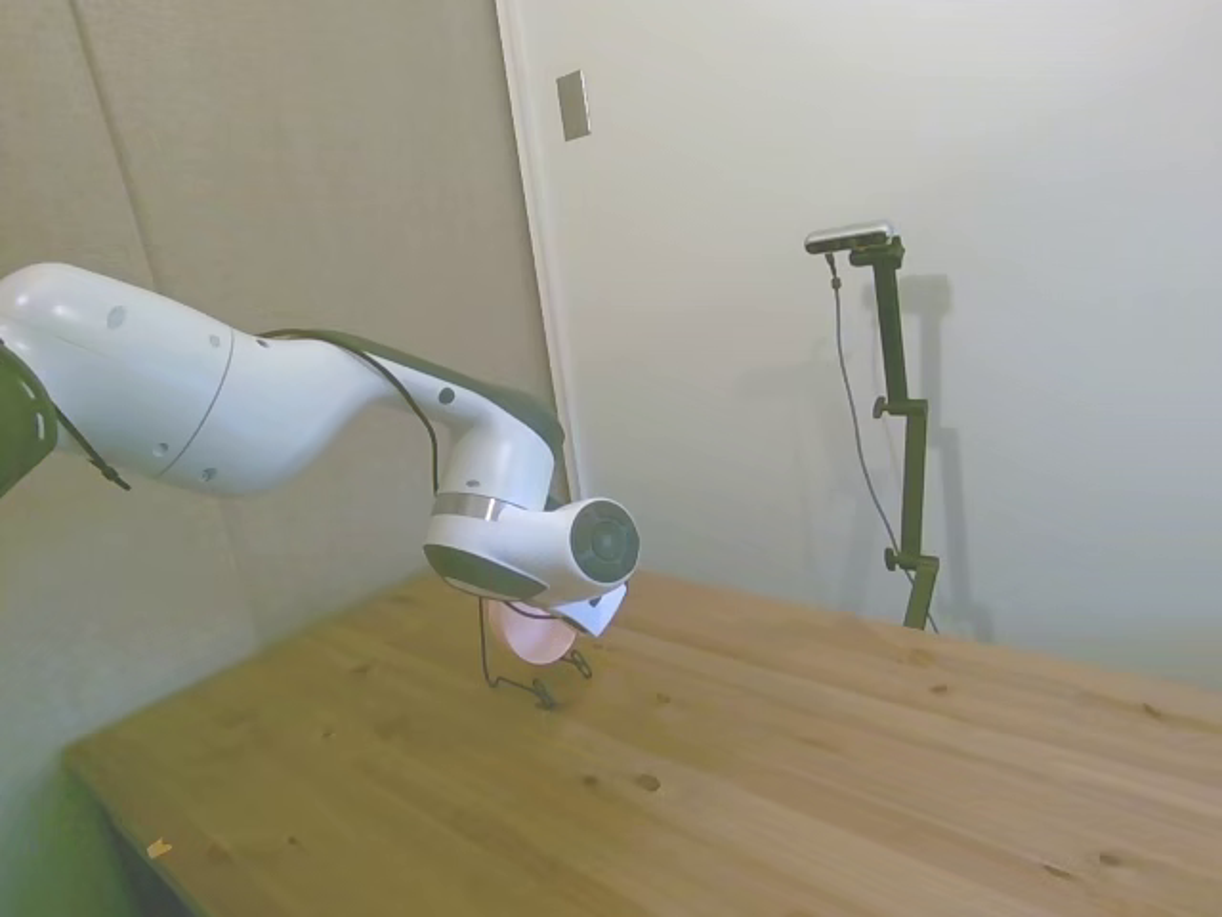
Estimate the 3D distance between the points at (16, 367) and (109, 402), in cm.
5.1
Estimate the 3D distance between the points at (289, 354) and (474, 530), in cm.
19.7
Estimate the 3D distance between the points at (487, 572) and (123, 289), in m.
0.319
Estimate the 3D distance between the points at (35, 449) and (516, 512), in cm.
32.5
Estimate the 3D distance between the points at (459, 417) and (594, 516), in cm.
14.2
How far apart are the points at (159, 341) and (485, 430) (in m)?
0.263
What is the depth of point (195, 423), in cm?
44.0
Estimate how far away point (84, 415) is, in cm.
40.9
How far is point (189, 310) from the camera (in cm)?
45.8
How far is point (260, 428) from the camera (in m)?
0.466
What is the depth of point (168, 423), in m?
0.432
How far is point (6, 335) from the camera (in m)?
0.385
